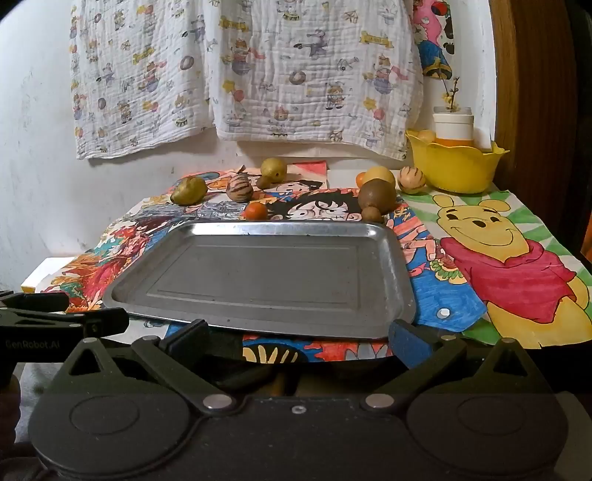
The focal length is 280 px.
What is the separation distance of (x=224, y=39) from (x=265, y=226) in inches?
17.13

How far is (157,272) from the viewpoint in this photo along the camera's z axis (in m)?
0.306

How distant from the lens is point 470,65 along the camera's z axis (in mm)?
444

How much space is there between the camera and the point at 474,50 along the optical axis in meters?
0.418

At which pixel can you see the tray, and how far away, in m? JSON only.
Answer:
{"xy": [259, 322], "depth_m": 0.215}

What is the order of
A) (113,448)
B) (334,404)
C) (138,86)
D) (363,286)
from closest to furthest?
(113,448)
(334,404)
(363,286)
(138,86)

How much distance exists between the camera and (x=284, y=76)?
510 mm

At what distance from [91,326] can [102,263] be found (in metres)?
0.270

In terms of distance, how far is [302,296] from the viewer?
26.1 cm

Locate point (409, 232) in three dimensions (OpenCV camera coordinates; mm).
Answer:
(137, -28, 326)

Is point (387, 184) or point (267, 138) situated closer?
point (387, 184)

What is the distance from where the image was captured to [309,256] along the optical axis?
319 millimetres

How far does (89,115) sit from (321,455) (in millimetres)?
945

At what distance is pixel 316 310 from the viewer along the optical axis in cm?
24.3

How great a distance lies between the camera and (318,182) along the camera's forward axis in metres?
0.566

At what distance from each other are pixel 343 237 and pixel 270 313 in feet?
0.500

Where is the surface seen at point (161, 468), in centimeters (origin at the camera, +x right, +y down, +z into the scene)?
(-2.4, 3.7, 3.3)

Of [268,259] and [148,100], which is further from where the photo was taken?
[148,100]
